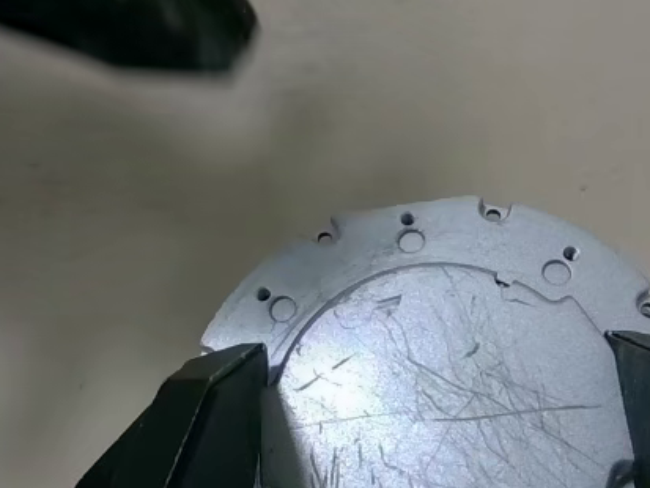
**Question:** Estimate depth: pixel (x=518, y=235). Tell me briefly.
**Answer:** Roughly 106 mm from the viewpoint.

**Question:** how much farther is pixel (x=597, y=195) compared to pixel (x=107, y=11)
Tell me briefly.
**Answer:** That's about 62 mm.

**Question:** What's the depth of the lid at (x=452, y=386) in this frame? Tell me briefly.
**Answer:** Roughly 96 mm.

**Question:** What's the distance from my viewpoint to pixel (x=139, y=340)? Tell me briefly.
**Answer:** That's 135 mm.

**Question:** Tell me how far into the scene pixel (x=57, y=444) sits, measured from the camera. Tell me briefly.
**Answer:** Pixel (x=57, y=444) sits about 128 mm away.

**Question:** what is distance of pixel (x=82, y=336) to the camera
Tell me briefly.
**Answer:** Somewhere near 137 mm.

**Question:** Is it more than 67 mm from the camera to pixel (x=575, y=155)? True or false?
**Answer:** true

